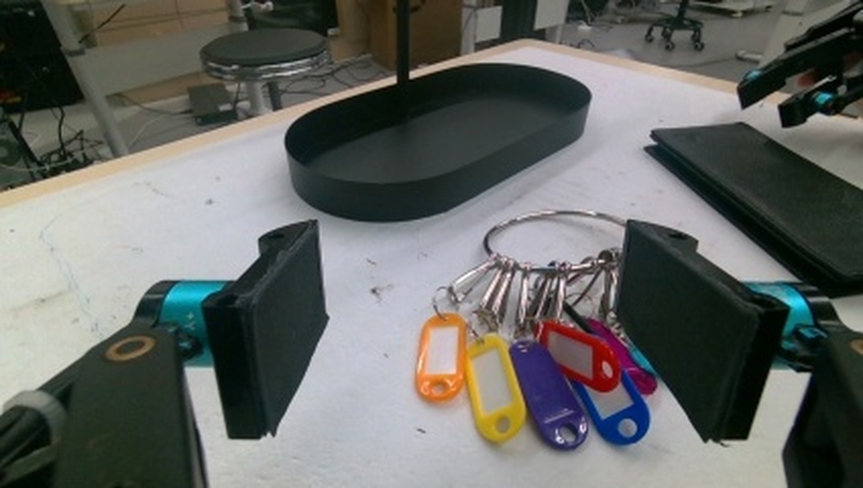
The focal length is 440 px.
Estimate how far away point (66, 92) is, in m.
2.06
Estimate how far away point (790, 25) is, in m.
2.04
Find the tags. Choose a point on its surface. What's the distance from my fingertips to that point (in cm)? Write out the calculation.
Where the fingertips would meet: pixel (469, 273), depth ≈ 11.4 cm
Tags: pixel (530, 367), depth ≈ 19.3 cm
Ahead = object depth - fingertip depth = 19.3 - 11.4 = 7.9 cm
Right of the fingertips ≈ 3.4 cm
Down from the fingertips ≈ 4.7 cm
Straight-line distance = √(ahead² + right² + down²) = √(7.9² + 3.4² + 4.7²) = 9.8 cm
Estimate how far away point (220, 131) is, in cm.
41.6
